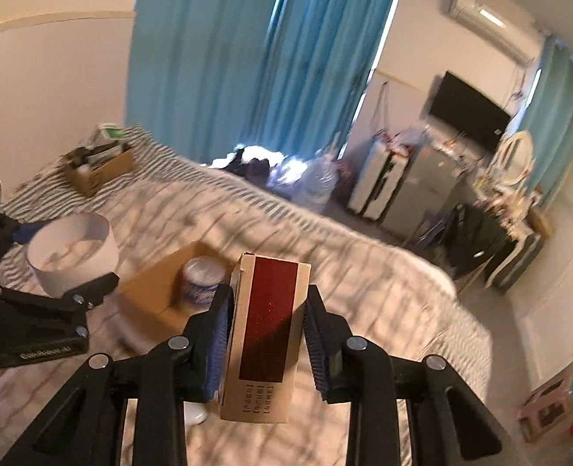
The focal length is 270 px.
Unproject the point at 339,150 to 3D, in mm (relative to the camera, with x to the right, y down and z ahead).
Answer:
(497, -762, 2393)

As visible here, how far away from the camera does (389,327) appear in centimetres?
46.4

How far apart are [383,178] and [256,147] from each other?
4.244ft

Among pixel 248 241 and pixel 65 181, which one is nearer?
pixel 248 241

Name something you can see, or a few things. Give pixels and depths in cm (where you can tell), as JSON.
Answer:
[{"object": "dark red panel", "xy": [267, 331], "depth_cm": 10.0}, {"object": "box", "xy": [162, 292], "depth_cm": 37.2}, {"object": "ring", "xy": [71, 252]}]

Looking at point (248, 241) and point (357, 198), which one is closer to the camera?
point (248, 241)

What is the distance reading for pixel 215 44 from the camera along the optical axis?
1313 mm

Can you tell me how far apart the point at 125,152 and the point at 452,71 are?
2.385m

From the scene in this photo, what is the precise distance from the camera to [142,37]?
2.607 ft

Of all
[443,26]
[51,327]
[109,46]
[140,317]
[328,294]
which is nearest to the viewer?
[51,327]

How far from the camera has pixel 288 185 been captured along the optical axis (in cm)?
216.6

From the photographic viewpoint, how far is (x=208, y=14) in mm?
1082

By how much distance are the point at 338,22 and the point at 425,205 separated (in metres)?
1.720

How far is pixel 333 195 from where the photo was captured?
227.3 centimetres

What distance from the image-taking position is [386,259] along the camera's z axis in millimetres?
570

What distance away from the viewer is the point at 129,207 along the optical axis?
575 millimetres

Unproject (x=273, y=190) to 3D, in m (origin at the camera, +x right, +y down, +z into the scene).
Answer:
(-0.101, -0.334, 2.121)

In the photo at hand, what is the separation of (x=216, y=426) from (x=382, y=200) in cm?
201.5
